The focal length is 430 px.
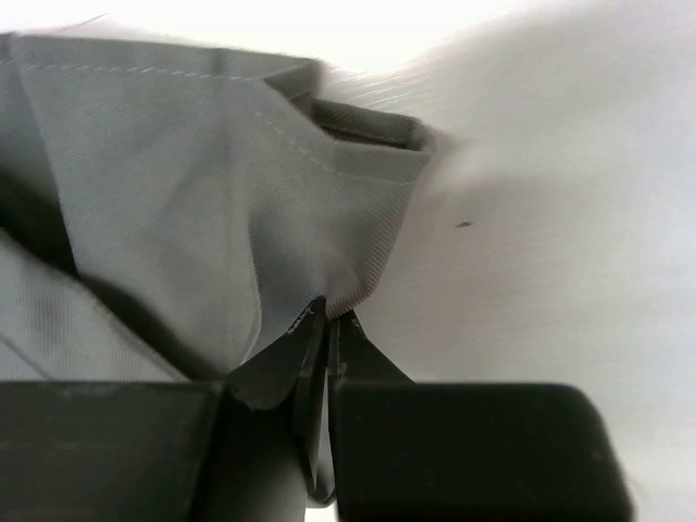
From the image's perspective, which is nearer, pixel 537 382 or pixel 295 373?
pixel 295 373

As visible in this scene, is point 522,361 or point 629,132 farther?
point 522,361

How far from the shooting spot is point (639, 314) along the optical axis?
5.21 inches

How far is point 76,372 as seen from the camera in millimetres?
146

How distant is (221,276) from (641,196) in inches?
5.04

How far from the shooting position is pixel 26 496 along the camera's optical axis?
0.099ft

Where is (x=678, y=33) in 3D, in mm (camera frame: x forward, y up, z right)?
(96, 53, 75)

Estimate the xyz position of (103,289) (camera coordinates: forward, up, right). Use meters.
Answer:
(0.144, -0.008, -0.084)

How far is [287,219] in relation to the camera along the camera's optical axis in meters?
0.128

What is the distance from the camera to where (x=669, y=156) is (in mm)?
109

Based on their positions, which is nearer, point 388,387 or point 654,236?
point 388,387

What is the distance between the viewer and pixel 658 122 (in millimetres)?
105

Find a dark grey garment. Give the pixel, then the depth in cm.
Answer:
[163, 196], 13.3 cm

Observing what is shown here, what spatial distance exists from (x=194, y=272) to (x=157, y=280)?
0.043 feet

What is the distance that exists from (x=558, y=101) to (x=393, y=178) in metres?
0.046

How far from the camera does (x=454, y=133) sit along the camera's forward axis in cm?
11.6

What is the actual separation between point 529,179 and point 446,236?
1.12 inches

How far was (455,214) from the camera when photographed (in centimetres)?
12.8
